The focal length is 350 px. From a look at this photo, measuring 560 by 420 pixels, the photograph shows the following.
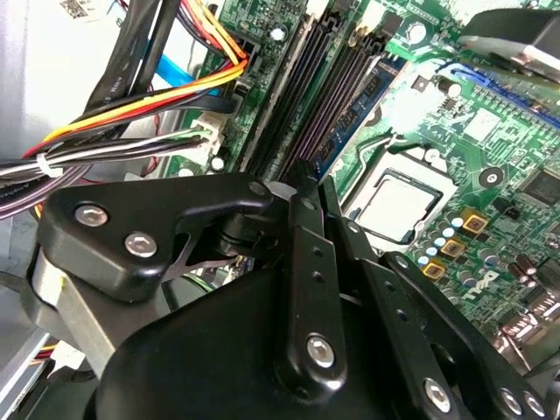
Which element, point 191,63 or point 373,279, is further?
point 191,63

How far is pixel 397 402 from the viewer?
0.222 feet

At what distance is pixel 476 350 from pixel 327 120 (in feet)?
0.365

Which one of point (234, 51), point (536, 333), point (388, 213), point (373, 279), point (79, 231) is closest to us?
point (79, 231)

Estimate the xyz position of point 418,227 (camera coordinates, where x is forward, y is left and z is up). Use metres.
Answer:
(0.190, -0.077, -0.011)

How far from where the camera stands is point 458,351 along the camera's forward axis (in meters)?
0.097

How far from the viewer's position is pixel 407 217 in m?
0.188

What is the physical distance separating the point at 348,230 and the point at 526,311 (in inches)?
6.99

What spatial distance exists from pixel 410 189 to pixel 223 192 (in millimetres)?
112

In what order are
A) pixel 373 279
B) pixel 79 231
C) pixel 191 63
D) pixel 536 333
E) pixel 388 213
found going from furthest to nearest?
1. pixel 536 333
2. pixel 388 213
3. pixel 191 63
4. pixel 373 279
5. pixel 79 231

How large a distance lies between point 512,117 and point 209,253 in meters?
0.154

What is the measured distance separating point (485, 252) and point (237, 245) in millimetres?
160

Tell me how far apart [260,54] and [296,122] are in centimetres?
3.5

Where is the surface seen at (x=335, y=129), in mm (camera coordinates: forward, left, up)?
(166, -27, 37)

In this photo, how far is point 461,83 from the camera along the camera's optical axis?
15.7 cm

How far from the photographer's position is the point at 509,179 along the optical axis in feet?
0.591

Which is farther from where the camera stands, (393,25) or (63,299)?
(393,25)

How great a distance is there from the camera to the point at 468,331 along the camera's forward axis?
3.92 inches

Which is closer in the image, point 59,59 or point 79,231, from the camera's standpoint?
point 79,231

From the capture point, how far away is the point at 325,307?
7.8 centimetres

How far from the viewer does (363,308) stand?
94 millimetres

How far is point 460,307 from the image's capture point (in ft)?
0.739

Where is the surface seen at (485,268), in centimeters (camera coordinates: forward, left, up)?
(20.9, -12.6, -3.7)
